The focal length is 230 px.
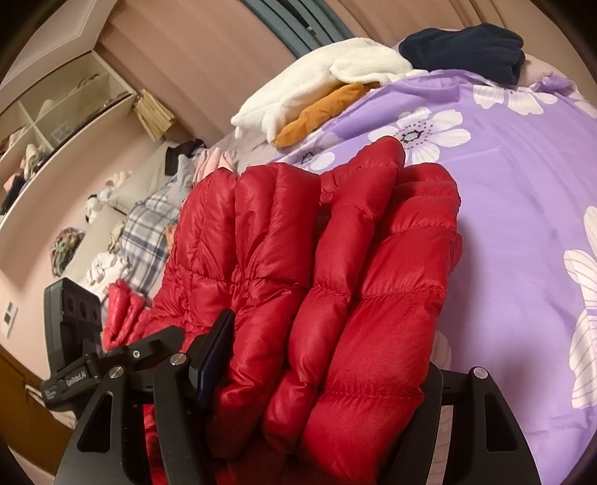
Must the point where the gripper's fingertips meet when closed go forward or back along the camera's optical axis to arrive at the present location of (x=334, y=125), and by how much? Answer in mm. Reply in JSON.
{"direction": "forward", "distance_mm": 310}

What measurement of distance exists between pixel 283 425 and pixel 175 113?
1.871 meters

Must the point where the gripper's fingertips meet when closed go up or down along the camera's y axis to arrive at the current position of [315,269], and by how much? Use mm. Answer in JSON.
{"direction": "up", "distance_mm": 30}

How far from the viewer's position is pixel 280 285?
0.092m

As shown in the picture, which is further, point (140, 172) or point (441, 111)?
point (140, 172)

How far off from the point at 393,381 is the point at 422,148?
34.8 cm

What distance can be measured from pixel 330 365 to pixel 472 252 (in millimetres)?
167

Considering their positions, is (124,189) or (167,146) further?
(167,146)

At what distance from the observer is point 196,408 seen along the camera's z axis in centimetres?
6.2

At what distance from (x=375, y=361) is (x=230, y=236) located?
3.27 inches

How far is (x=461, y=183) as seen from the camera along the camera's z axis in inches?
8.07

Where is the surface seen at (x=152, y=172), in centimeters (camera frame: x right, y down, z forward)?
(-93.1, -51.8, 117.0)

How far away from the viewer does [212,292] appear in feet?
0.372

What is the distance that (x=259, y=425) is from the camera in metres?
0.073

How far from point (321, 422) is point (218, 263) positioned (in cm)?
8.7

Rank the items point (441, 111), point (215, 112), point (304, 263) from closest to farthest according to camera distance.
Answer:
point (304, 263)
point (441, 111)
point (215, 112)

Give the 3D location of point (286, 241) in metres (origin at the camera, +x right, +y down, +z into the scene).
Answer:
(-0.005, -0.005, 0.094)

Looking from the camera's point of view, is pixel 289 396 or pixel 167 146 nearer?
pixel 289 396

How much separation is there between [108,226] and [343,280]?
4.611ft

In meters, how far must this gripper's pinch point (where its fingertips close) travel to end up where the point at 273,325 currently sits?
0.045

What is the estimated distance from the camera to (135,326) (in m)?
0.555

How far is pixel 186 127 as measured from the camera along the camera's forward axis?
4.530 ft

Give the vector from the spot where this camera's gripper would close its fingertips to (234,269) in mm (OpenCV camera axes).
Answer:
(-33, -29, -20)

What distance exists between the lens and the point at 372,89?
370 millimetres

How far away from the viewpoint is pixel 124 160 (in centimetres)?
114.4

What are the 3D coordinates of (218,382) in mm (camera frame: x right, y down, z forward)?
(-31, 50, 75)

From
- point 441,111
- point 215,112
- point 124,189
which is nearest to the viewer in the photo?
point 441,111
